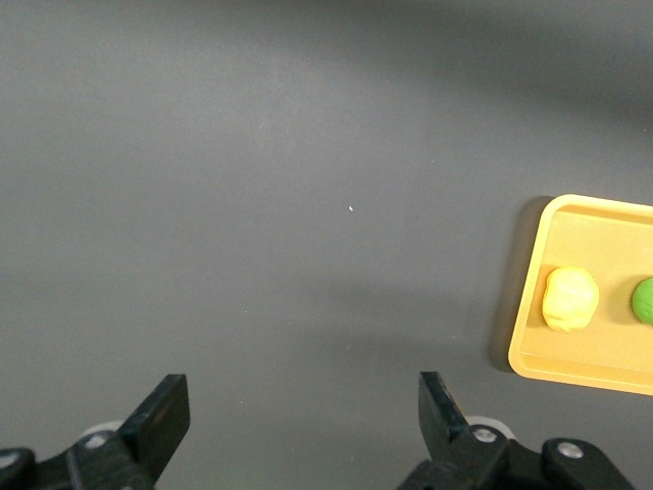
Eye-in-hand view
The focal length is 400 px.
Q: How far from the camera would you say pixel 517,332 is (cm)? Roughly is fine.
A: 56 centimetres
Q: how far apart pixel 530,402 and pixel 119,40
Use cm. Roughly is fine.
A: 78 centimetres
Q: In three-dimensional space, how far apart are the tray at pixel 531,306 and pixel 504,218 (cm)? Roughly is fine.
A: 13 centimetres
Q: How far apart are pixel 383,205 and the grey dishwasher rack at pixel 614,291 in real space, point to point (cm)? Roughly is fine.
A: No grey dishwasher rack in view, so I can't say.
